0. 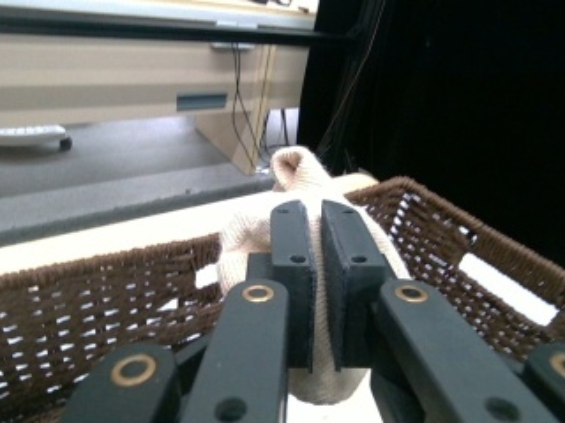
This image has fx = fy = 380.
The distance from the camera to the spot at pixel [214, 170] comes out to 6.1 feet.
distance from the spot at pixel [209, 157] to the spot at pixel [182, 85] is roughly 1.8 feet
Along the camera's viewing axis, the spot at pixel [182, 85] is 4.7 feet out.
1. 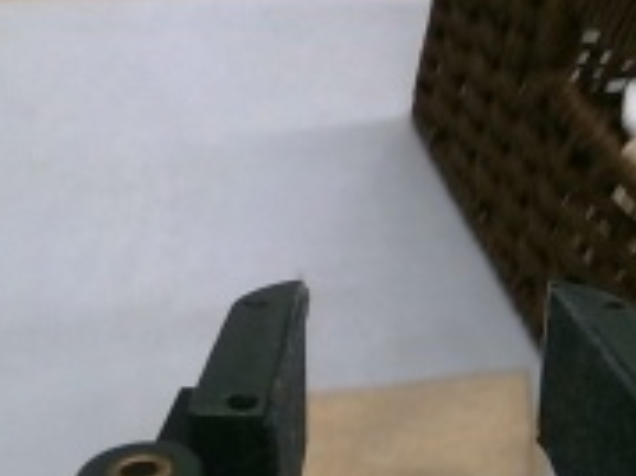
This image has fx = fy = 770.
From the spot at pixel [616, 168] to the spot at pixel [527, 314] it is 0.2 feet.
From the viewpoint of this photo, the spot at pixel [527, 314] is 0.8 feet away.
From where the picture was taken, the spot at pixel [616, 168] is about 0.7 feet away.
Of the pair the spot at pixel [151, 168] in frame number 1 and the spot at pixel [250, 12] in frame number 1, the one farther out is the spot at pixel [250, 12] in frame number 1.
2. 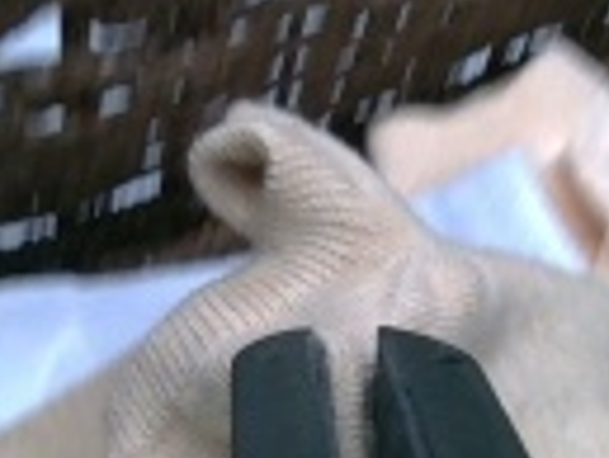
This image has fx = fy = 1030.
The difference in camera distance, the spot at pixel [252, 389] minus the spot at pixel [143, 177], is -0.4 feet.
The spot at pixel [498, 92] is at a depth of 0.9 feet.
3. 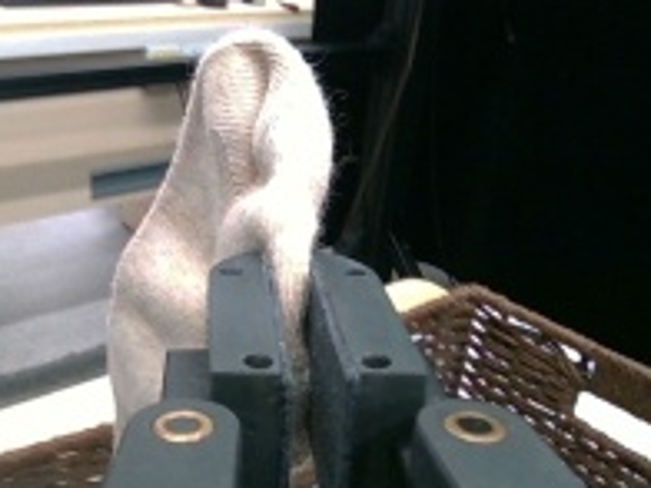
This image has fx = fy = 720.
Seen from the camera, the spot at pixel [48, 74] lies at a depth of 3.5 feet.
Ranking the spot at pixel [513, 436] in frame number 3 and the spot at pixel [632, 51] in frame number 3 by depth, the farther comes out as the spot at pixel [632, 51] in frame number 3.
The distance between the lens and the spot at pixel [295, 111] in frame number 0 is 6.1 feet.
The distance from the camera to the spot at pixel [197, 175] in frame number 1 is 1.0 feet.
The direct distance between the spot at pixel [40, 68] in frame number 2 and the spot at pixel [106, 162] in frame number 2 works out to 0.1 feet.
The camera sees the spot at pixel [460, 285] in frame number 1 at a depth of 0.9 feet.
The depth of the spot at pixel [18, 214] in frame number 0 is 4.4 feet.
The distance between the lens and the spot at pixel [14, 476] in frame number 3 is 1.0 feet.
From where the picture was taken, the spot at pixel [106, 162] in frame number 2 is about 0.7 feet away.
